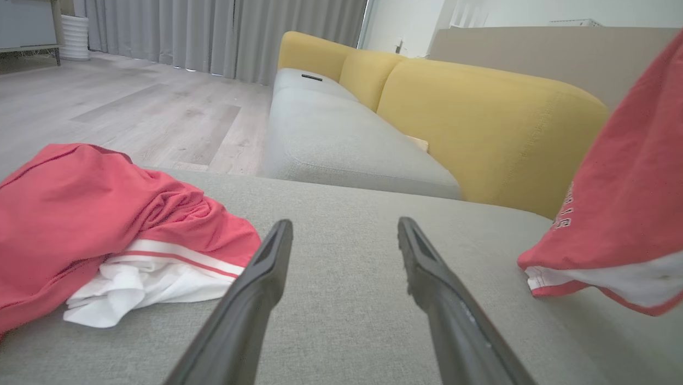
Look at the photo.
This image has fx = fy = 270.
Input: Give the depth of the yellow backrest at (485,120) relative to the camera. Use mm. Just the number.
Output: 818
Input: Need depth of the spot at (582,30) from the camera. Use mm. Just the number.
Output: 855
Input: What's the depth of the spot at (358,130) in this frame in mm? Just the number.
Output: 917
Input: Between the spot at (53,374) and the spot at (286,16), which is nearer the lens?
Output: spot at (53,374)
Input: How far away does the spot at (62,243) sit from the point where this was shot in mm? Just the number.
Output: 175
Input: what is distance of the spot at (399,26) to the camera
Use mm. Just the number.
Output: 2309
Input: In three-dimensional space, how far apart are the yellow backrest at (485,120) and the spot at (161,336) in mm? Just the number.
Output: 914
